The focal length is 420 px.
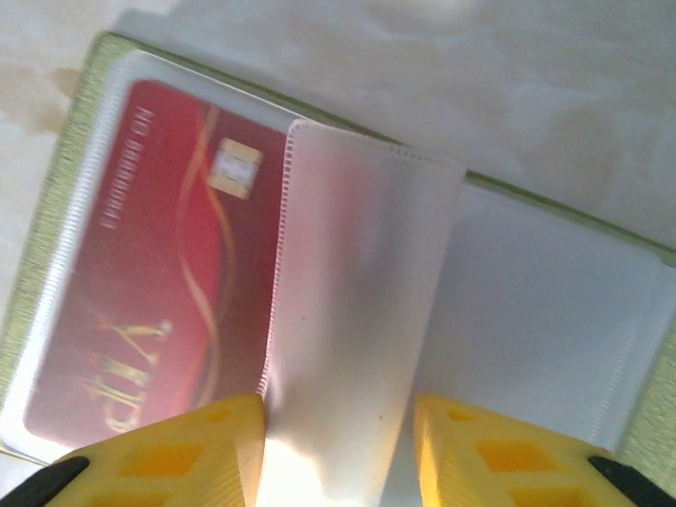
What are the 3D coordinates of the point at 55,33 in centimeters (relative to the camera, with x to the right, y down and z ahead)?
(-6.6, -5.2, 9.6)

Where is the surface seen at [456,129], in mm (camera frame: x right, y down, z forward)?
(29, -31, 100)

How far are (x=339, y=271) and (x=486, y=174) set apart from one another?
4.5 cm

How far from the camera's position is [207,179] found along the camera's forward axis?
0.098 metres

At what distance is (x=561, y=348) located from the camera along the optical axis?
103 mm

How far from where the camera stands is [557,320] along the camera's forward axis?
0.104 m

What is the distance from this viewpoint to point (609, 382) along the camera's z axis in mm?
103

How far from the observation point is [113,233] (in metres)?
0.099

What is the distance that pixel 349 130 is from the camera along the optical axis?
100mm

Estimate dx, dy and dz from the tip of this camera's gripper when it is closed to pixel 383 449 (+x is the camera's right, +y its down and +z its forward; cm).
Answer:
(1.0, 0.9, 0.3)

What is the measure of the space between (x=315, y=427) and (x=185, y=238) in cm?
5.3

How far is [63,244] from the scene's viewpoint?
100mm

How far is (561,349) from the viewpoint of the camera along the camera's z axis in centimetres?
10.3

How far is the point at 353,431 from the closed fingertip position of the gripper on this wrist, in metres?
0.004

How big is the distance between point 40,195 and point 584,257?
135 mm

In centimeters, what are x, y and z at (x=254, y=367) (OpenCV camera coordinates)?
(-2.0, 2.6, 10.0)

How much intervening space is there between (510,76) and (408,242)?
0.049 m

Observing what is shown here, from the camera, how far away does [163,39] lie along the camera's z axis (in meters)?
0.097

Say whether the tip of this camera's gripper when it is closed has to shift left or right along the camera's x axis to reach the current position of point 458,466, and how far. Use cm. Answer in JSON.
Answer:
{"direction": "right", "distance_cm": 1.8}

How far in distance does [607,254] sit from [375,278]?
0.063 m

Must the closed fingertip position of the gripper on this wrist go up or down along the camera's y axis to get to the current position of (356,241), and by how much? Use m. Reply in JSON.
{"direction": "up", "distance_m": 0.039}
